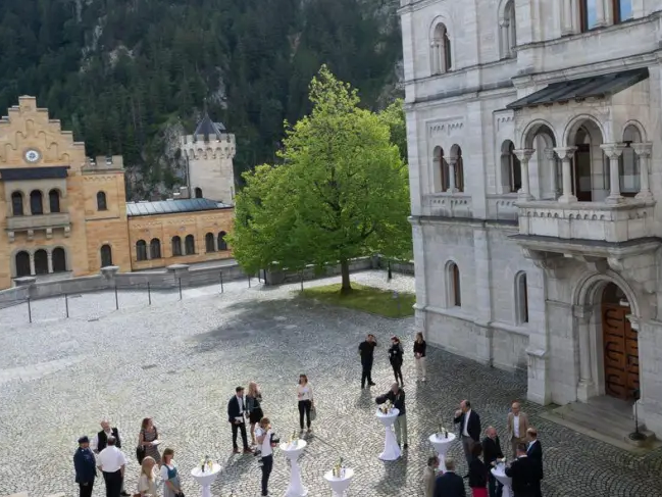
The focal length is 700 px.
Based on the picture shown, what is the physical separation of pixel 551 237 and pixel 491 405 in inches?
217

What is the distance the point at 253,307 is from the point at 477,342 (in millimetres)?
14741

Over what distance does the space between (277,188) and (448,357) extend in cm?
1467

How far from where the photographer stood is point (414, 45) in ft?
77.5

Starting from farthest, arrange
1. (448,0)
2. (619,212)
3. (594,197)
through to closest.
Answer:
(448,0)
(594,197)
(619,212)

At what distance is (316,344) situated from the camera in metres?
26.6

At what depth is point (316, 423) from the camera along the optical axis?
18.8 meters

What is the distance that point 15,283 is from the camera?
4577 cm

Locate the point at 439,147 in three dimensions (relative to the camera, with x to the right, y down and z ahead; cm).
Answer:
(380, -346, 2348)

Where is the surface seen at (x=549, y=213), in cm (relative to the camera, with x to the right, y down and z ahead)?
(511, -81, 1563)

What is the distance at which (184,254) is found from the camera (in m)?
53.8

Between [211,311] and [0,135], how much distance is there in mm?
23356

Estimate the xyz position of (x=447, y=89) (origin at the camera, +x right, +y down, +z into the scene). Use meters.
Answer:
(3.91, -5.24, 22.44)

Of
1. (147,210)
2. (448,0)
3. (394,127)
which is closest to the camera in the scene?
(448,0)

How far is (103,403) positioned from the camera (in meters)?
22.1

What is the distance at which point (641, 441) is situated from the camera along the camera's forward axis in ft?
50.0

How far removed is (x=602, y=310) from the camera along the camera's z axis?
17.1 metres

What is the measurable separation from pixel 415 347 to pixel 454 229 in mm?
4397

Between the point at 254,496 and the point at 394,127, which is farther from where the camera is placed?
the point at 394,127

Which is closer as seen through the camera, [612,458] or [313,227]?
[612,458]

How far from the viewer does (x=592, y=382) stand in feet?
57.0

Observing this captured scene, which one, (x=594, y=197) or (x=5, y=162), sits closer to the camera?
(x=594, y=197)

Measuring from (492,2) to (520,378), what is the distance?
11.3 m
